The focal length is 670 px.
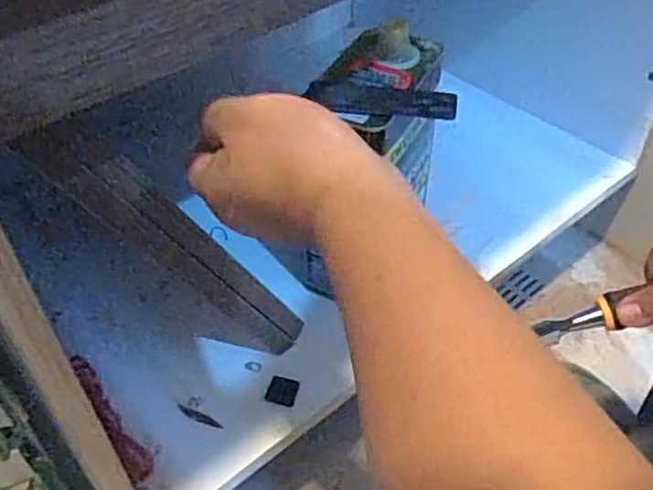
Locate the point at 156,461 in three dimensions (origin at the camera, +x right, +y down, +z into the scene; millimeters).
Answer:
(-160, 204, 637)

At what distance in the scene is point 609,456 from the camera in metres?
0.194

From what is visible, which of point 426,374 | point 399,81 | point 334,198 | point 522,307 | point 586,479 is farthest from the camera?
point 522,307

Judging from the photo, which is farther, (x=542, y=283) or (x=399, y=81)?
(x=542, y=283)

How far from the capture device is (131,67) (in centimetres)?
32.1

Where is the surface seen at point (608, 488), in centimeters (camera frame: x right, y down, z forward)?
(7.7, 6.6, 18.4)

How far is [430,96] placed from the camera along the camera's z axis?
61.6cm

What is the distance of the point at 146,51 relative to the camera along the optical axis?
0.322m

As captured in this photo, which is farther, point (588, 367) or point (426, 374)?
point (588, 367)

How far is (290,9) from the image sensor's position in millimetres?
368

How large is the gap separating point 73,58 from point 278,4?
11.6 centimetres

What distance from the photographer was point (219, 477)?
0.631 m

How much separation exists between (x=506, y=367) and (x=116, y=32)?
0.223m

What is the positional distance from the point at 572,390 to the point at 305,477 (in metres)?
0.622

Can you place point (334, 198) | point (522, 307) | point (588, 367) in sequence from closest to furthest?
point (334, 198) < point (588, 367) < point (522, 307)

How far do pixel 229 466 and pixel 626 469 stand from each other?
19.80 inches

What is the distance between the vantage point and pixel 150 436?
2.137ft

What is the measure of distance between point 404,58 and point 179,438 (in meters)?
0.436

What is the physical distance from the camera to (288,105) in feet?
1.027

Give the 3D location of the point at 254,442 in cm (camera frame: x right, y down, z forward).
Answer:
(-7.0, 19.1, 65.3)

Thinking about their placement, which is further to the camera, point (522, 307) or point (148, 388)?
point (522, 307)

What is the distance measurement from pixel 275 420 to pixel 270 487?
0.158 m

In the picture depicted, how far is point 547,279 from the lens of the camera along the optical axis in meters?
1.027
